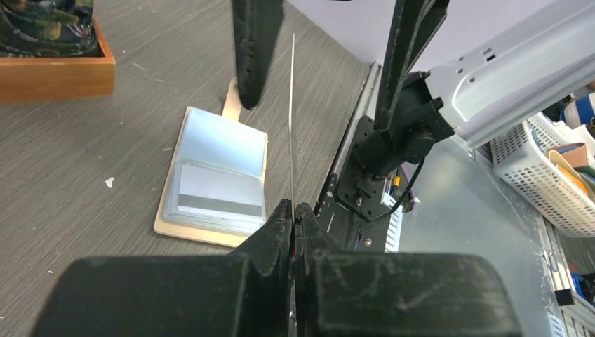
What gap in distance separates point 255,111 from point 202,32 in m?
0.144

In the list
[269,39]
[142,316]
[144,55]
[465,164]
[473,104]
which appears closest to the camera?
[142,316]

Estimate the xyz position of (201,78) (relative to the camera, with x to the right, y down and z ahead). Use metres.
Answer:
(-0.124, -0.117, 0.388)

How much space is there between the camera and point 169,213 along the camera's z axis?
271 millimetres

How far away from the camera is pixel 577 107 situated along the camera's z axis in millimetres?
1181

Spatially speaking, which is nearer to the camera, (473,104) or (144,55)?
(473,104)

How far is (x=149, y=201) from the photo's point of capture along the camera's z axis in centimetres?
28.1

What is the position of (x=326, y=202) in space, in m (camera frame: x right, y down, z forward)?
(0.038, 0.041, 0.394)

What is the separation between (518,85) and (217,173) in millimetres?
324

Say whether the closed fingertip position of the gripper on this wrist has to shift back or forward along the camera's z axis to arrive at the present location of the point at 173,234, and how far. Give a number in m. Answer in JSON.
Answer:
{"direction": "forward", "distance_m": 0.122}

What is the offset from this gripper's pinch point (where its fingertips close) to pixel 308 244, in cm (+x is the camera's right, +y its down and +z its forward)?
(0.6, 0.4, -6.1)

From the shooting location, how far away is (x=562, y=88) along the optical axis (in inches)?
21.84

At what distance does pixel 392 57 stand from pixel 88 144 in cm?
28.4

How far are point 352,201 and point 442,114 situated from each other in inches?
6.00

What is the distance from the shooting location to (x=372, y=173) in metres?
0.442

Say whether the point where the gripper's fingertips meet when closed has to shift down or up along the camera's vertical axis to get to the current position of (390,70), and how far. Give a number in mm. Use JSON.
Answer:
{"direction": "up", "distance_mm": 55}

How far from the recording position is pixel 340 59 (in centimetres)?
60.1

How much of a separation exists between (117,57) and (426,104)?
35.3 centimetres

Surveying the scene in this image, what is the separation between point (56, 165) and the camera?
10.10 inches

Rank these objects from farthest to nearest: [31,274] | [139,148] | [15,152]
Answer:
[139,148] → [15,152] → [31,274]

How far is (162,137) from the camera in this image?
1.051ft

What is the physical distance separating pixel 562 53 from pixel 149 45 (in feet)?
1.456

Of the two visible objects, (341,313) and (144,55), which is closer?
(341,313)

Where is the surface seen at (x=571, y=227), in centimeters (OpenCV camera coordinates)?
(62.8, 13.1, 68.7)

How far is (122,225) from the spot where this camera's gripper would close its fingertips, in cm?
18.7

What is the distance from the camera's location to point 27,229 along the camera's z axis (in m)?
0.226

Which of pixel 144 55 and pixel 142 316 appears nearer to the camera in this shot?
pixel 142 316
